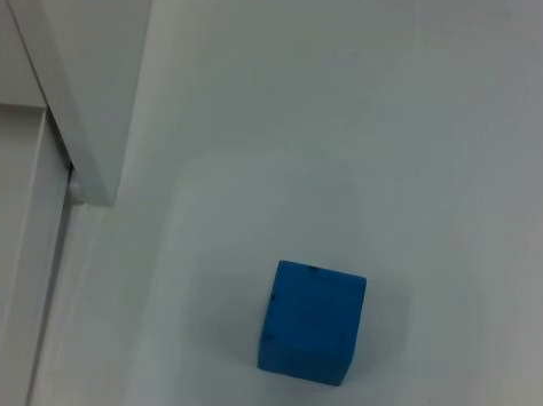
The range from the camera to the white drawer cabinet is 385 mm.
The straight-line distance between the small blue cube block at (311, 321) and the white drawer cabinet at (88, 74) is 182 mm.
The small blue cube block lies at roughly 372 mm from the camera.
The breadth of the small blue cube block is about 50 mm.
